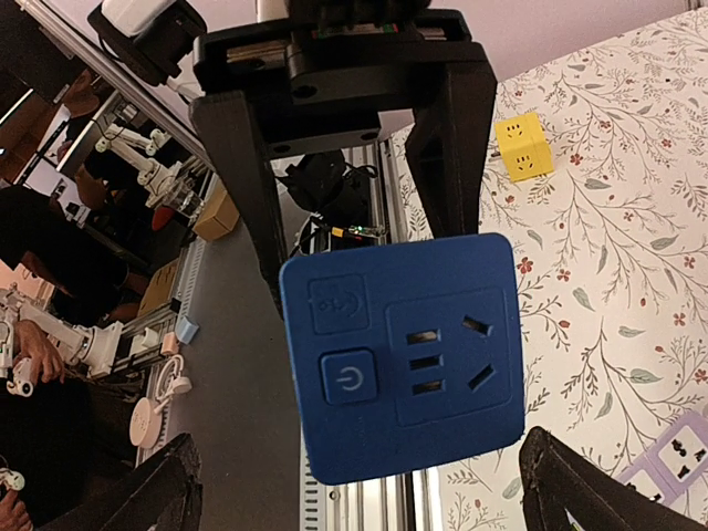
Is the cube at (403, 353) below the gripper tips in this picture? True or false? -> false
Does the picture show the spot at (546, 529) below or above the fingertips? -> below
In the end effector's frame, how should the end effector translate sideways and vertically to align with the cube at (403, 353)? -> right 0.4 in, up 1.2 in
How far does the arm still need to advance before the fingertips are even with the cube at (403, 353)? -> 0.3 in
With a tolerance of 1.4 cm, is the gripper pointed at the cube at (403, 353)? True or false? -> false
